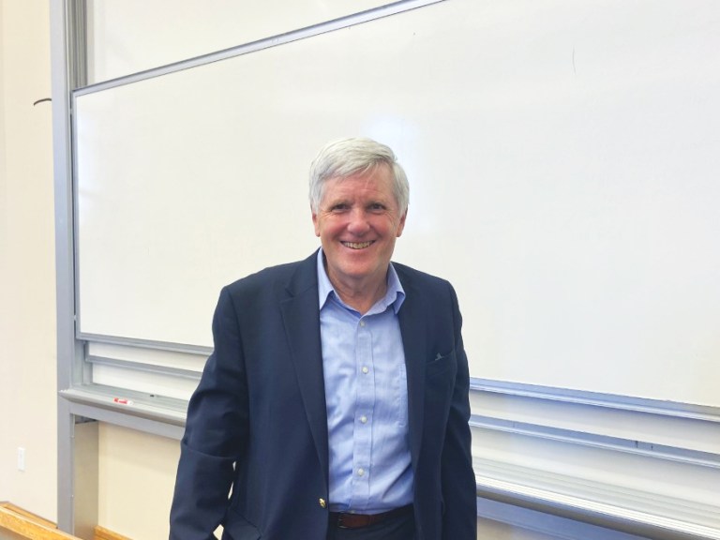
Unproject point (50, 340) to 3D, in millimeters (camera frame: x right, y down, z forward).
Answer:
(-1574, 360, 2721)

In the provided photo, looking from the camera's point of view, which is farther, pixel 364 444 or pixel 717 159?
pixel 717 159

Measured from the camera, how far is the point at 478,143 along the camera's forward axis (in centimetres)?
151

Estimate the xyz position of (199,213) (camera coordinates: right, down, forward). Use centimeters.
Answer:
(-63, -22, 211)

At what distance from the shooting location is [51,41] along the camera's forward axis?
2.50 m

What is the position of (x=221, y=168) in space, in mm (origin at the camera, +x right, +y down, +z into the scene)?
(-526, -387, 2039)

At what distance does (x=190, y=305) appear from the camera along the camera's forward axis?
2.14m

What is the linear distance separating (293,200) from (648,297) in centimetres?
113

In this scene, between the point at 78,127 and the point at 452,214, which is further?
the point at 78,127

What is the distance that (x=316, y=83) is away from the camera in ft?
5.91

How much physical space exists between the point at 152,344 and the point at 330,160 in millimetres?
1605

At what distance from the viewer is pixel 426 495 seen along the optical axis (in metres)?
1.00

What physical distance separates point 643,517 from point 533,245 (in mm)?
707

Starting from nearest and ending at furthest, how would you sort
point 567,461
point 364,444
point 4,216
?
1. point 364,444
2. point 567,461
3. point 4,216

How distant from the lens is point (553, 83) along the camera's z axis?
140 cm

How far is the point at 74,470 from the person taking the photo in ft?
8.29

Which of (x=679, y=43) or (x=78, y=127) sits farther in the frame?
(x=78, y=127)

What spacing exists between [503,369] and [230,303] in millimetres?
854

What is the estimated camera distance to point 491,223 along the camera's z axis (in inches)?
59.1

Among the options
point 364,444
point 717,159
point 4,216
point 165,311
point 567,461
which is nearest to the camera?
point 364,444

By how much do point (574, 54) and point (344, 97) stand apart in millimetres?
706

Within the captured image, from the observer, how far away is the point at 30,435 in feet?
9.29

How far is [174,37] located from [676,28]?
1837 millimetres
